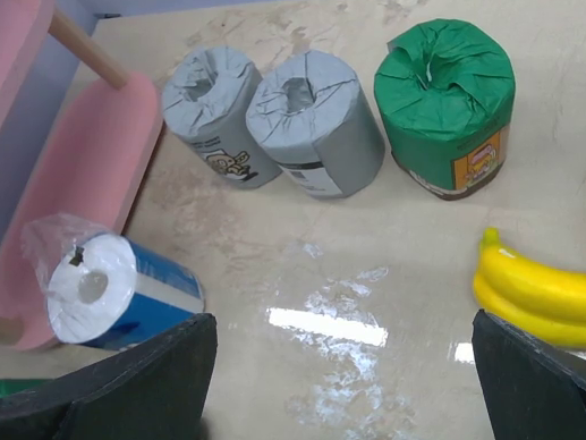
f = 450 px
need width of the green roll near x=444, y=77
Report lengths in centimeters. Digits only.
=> 10.5
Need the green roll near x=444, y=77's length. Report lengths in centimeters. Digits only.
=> 15.2
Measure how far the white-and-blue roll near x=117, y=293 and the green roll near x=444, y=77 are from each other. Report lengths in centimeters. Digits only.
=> 34.0
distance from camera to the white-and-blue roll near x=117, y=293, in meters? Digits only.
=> 0.401
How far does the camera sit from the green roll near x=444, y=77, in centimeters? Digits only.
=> 36.0
